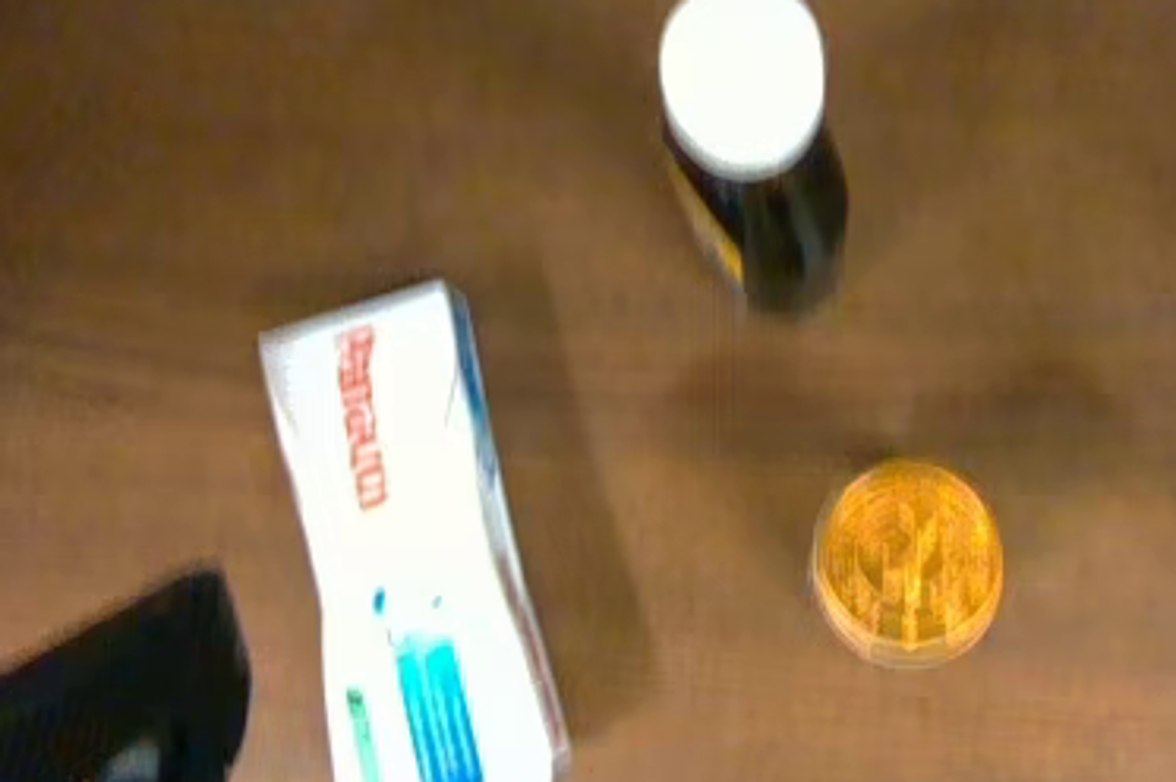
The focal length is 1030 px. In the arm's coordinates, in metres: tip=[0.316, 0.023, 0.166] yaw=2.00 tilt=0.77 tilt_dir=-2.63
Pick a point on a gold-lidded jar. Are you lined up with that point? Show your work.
Gold-lidded jar: pixel (909, 550)
Going straight down, the gripper lands at: (790, 602)
Gap right in the image ≈ 0.026 m
Gap up in the image ≈ 0.012 m
Image right, in the arm's axes = (cos(yaw), sin(yaw)) = (cos(2.00), sin(2.00)) = (-0.416, 0.909)
Image up, in the arm's axes = (-sin(yaw), cos(yaw)) = (-0.909, -0.416)
Move = gap right * image right + gap up * image up = 0.026 * (-0.416, 0.909) + 0.012 * (-0.909, -0.416) = (-0.022, 0.019) m
Goal = tip + move = (0.316, 0.023) + (-0.022, 0.019) = (0.294, 0.042) m
Length of the move = sqrt((-0.022)^2 + 0.019^2) = 0.029 m
Lined up (within 0.02 m)? 0.029 >= 0.02, so no
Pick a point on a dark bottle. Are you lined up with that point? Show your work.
Dark bottle: pixel (755, 159)
Going straight down, the gripper lands at: (790, 602)
Gap right in the image ≈ -0.004 m
Gap up in the image ≈ 0.080 m
Image right, in the arm's axes = (cos(yaw), sin(yaw)) = (cos(2.00), sin(2.00)) = (-0.416, 0.909)
Image up, in the arm's axes = (-sin(yaw), cos(yaw)) = (-0.909, -0.416)
Move = gap right * image right + gap up * image up = -0.004 * (-0.416, 0.909) + 0.080 * (-0.909, -0.416) = (-0.071, -0.037) m
Goal = tip + move = (0.316, 0.023) + (-0.071, -0.037) = (0.245, -0.014) m
Length of the move = sqrt((-0.071)^2 + (-0.037)^2) = 0.080 m
Lined up (within 0.02 m)? 0.080 >= 0.02, so no
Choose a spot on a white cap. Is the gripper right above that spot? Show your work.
White cap: pixel (739, 39)
Going straight down, the gripper lands at: (790, 602)
Gap right in the image ≈ -0.007 m
Gap up in the image ≈ 0.099 m
Image right, in the arm's axes = (cos(yaw), sin(yaw)) = (cos(2.00), sin(2.00)) = (-0.416, 0.909)
Image up, in the arm's axes = (-sin(yaw), cos(yaw)) = (-0.909, -0.416)
Move = gap right * image right + gap up * image up = -0.007 * (-0.416, 0.909) + 0.099 * (-0.909, -0.416) = (-0.087, -0.048) m
Goal = tip + move = (0.316, 0.023) + (-0.087, -0.048) = (0.229, -0.025) m
Length of the move = sqrt((-0.087)^2 + (-0.048)^2) = 0.099 m
Lined up (within 0.02 m)? 0.099 >= 0.02, so no
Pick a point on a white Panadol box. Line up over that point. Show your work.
White Panadol box: pixel (439, 685)
Going straight down, the gripper lands at: (790, 602)
Gap right in the image ≈ -0.079 m
Gap up in the image ≈ -0.019 m
Image right, in the arm's axes = (cos(yaw), sin(yaw)) = (cos(2.00), sin(2.00)) = (-0.416, 0.909)
Image up, in the arm's axes = (-sin(yaw), cos(yaw)) = (-0.909, -0.416)
Move = gap right * image right + gap up * image up = -0.079 * (-0.416, 0.909) + (-0.019) * (-0.909, -0.416) = (0.050, -0.064) m
Goal = tip + move = (0.316, 0.023) + (0.050, -0.064) = (0.366, -0.041) m
Length of the move = sqrt(0.050^2 + (-0.064)^2) = 0.081 m
Lined up before moving (within 0.02 m)? 0.081 >= 0.02, so no
